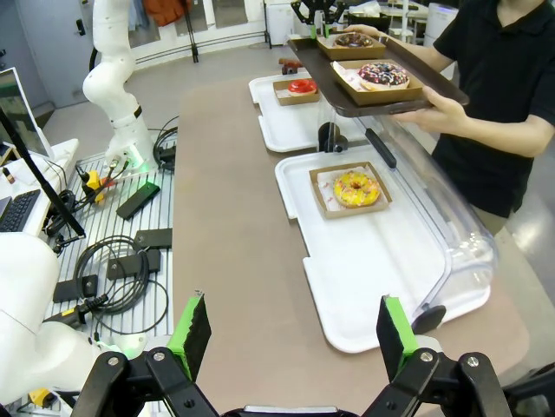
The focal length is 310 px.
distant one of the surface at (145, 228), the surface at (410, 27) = the surface at (410, 27)
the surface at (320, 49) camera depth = 708 millimetres
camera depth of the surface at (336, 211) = 604 millimetres
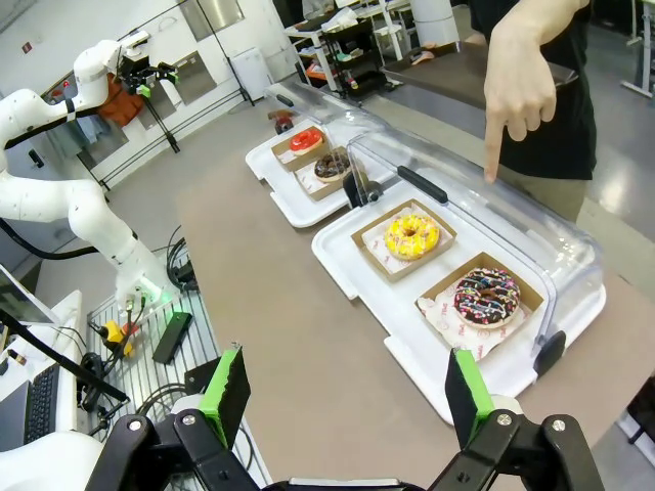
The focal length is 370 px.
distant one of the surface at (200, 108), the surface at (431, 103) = the surface at (200, 108)
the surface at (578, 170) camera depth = 590 millimetres
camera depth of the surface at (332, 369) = 537 millimetres
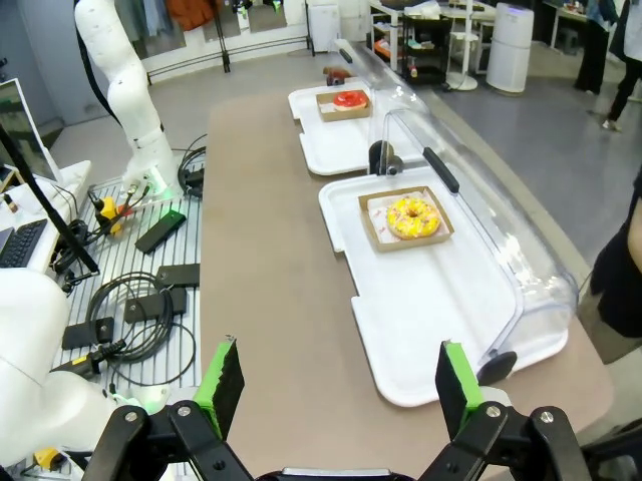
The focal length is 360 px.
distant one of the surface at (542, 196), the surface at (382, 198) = the surface at (542, 196)
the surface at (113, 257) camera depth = 878 millimetres
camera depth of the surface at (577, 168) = 2095 millimetres
